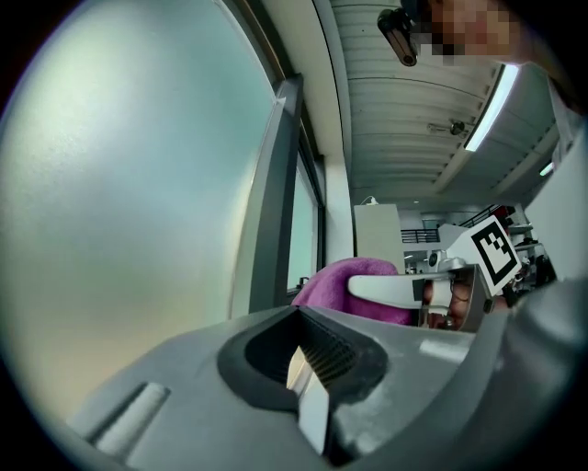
Q: does the camera sit more than 70cm from the spot at (282, 231)
A: nope
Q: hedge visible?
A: nope
Q: Need to know if the spot at (244, 324) is further from the camera than the spot at (269, 186).
A: nope
